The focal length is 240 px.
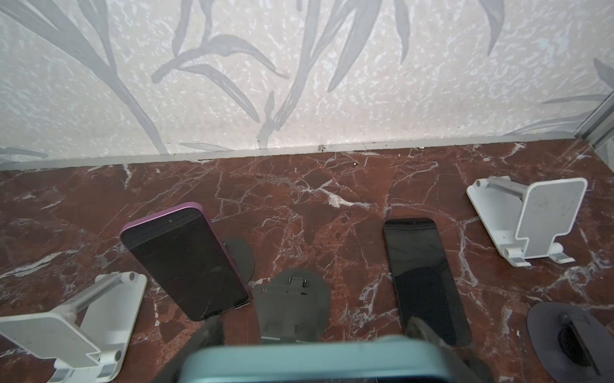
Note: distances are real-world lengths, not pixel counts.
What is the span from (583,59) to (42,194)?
0.907 m

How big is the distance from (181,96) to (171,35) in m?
0.090

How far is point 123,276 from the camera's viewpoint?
310 millimetres

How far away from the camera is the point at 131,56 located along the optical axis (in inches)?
14.16

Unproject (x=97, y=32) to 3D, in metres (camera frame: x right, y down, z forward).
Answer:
(-0.286, -0.205, 0.335)

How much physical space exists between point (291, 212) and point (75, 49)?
38.0 centimetres

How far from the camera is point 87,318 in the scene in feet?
0.994

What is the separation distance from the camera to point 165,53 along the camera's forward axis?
13.96 inches

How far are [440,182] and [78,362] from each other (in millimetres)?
508

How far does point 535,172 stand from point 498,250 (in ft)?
0.545

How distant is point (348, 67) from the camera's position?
367 mm

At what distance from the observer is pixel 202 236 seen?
0.232 meters

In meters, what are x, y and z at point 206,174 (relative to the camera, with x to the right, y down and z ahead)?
(-0.178, -0.027, 0.431)

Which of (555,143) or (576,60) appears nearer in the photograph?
(576,60)

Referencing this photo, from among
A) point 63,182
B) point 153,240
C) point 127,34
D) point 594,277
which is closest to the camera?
point 153,240

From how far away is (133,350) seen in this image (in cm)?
28.5

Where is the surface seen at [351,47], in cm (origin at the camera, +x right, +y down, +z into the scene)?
(6.4, -19.5, 34.6)

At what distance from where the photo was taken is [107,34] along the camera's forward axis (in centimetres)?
33.7

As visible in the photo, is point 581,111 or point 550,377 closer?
point 550,377

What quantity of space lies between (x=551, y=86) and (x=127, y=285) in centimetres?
69.1

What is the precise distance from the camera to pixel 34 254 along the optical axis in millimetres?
370

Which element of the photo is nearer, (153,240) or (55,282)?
(153,240)

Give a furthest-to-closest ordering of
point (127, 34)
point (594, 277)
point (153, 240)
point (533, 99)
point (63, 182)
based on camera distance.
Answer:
point (63, 182) → point (533, 99) → point (127, 34) → point (594, 277) → point (153, 240)
